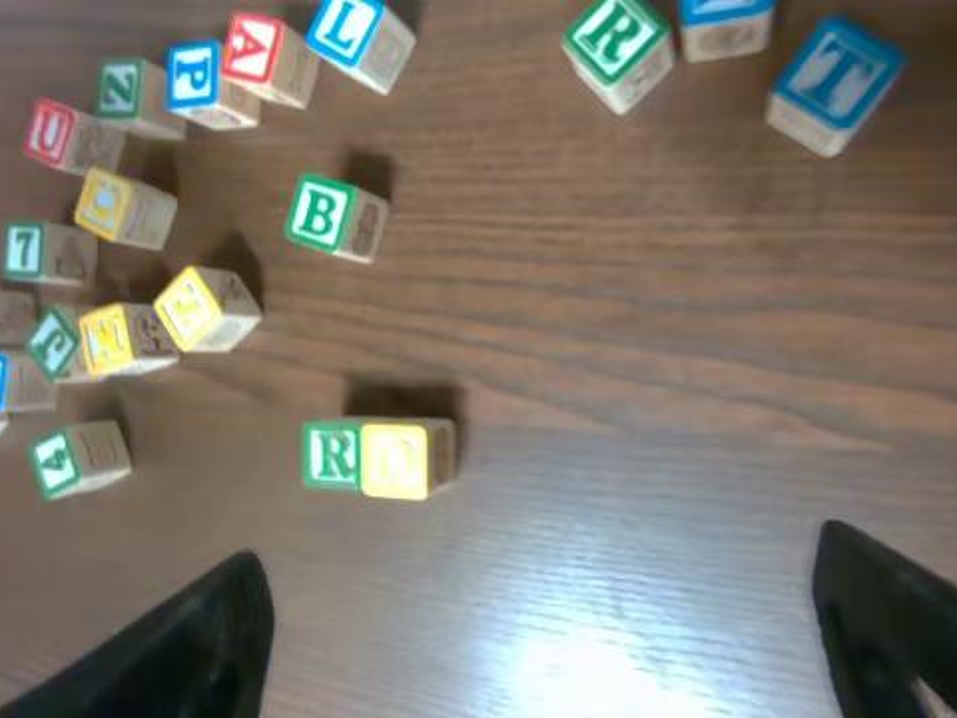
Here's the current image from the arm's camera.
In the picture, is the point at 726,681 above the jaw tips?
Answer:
no
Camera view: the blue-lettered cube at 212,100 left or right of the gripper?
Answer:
left
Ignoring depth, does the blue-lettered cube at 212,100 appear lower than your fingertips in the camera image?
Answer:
no
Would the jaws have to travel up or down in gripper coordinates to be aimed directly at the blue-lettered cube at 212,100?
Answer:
up
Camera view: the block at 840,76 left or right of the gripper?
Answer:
right
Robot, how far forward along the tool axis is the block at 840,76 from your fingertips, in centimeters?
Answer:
16.5
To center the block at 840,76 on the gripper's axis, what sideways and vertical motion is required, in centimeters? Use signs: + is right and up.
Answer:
10.6, 6.7
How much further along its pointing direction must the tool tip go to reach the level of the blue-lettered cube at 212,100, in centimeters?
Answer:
24.6
